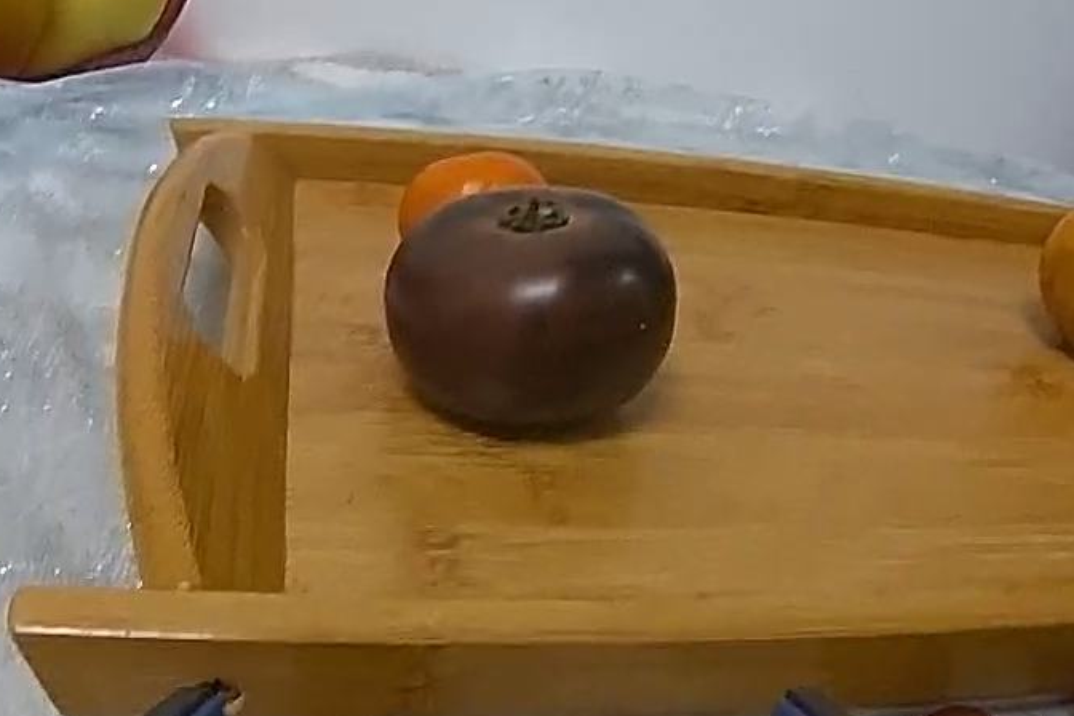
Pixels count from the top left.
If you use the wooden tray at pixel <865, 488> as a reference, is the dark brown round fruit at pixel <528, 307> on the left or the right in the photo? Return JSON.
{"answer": "left"}
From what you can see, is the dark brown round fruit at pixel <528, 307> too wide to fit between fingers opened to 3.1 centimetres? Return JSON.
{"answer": true}
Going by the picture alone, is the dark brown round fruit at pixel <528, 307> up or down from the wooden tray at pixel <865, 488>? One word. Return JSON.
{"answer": "up"}
